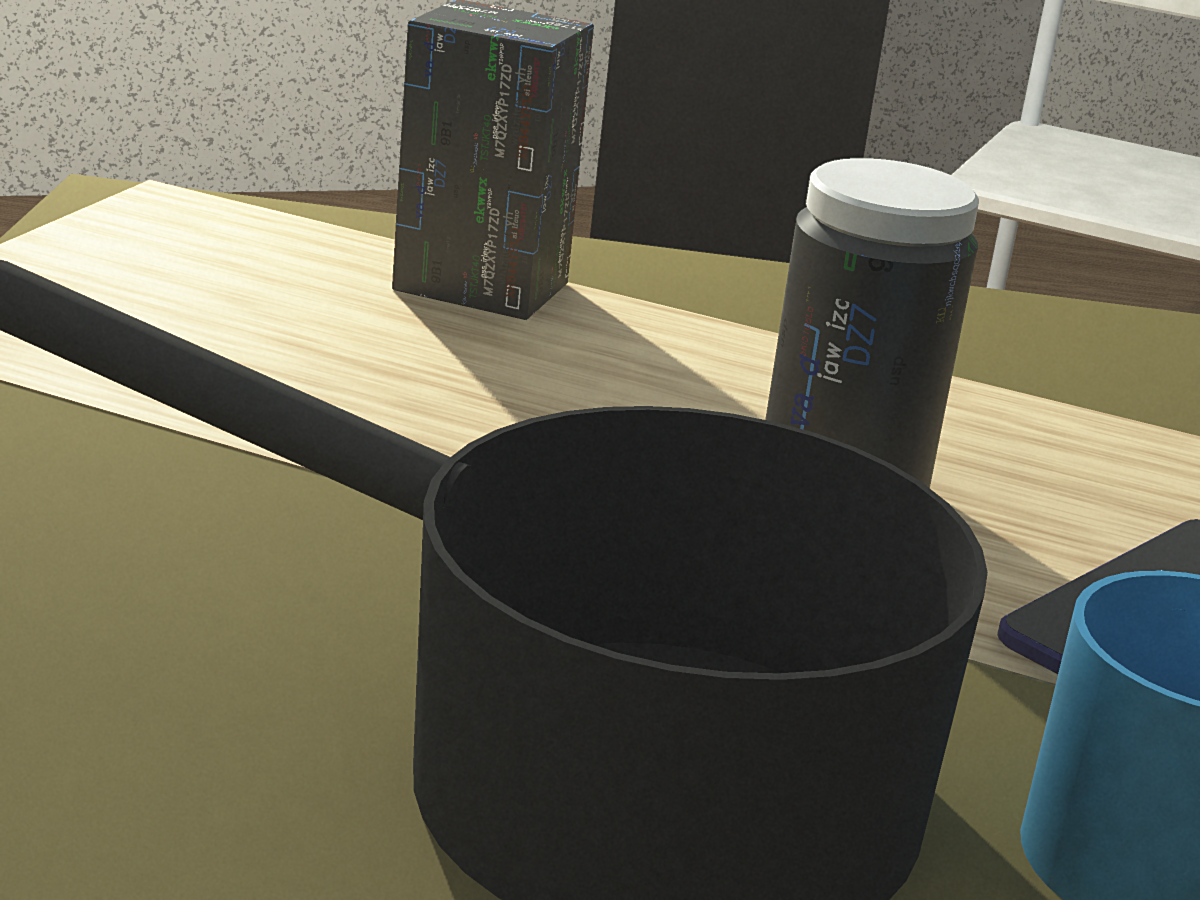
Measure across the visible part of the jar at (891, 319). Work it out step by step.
Real size ≈ 7.2 cm
Edges: (784, 298), (960, 333)
Size in pixels = √((960 - 784)² + (333 - 298)²) = 179 px
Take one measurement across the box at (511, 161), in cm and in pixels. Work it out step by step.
Real size ≈ 9.1 cm
Edges: (400, 150), (578, 168)
Size in pixels = √((578 - 400)² + (168 - 150)²) = 179 px
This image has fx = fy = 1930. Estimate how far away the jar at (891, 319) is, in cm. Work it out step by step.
Depth = focal length × real size / size in pixels = 1930 × 7.2 / 179 = 77.6 cm
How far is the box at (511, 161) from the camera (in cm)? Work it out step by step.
Depth = focal length × real size / size in pixels = 1930 × 9.1 / 179 = 98.1 cm
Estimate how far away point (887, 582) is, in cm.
64.0
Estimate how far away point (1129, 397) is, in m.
0.958
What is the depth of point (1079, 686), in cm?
57.2
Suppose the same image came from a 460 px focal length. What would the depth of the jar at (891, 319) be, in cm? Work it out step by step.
Depth = focal length × real size / size in pixels = 460 × 7.2 / 179 = 18.5 cm
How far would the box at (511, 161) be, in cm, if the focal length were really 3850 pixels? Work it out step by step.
Depth = focal length × real size / size in pixels = 3850 × 9.1 / 179 = 195.7 cm
